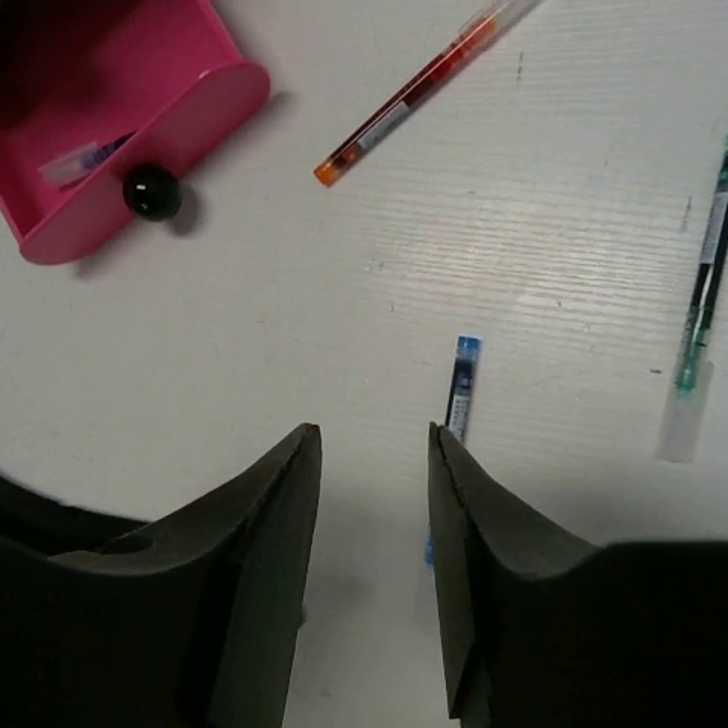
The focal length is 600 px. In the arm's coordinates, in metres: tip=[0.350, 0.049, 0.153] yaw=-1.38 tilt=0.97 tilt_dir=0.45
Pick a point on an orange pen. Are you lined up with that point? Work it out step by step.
Orange pen: pixel (410, 99)
Going straight down, the gripper lands at: (492, 416)
Error right in the picture ≈ -0.040 m
Error up in the picture ≈ 0.156 m
Picture right, in the arm's axes = (cos(yaw), sin(yaw)) = (cos(-1.38), sin(-1.38)) = (0.190, -0.982)
Picture up, in the arm's axes = (-sin(yaw), cos(yaw)) = (0.982, 0.190)
Move = error right × picture right + error up × picture up = -0.040 × (0.190, -0.982) + 0.156 × (0.982, 0.190) = (0.146, 0.069) m
Goal = tip + move = (0.350, 0.049) + (0.146, 0.069) = (0.496, 0.118) m
Distance to move = √(0.146² + 0.069²) = 0.161 m
Lined up (within 0.02 m)? 0.161 ≥ 0.02, so no
